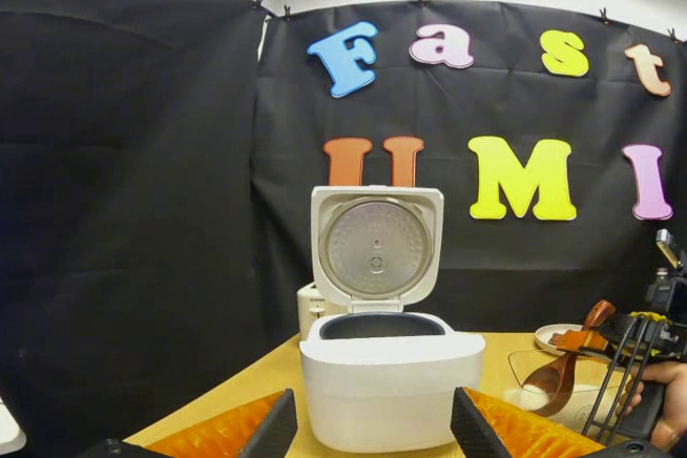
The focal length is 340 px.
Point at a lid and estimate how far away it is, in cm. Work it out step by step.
Pixel: (373, 221)
Edge pixels: (312, 249), (439, 249)
Apparent size = 439 − 312 = 127 px
Physical size ≈ 22.0 cm
Depth = focal length × physical size / apparent size = 340 × 22.0 / 127 = 58.9 cm
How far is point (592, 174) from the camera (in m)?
0.892
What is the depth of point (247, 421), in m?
0.105
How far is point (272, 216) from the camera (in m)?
1.002
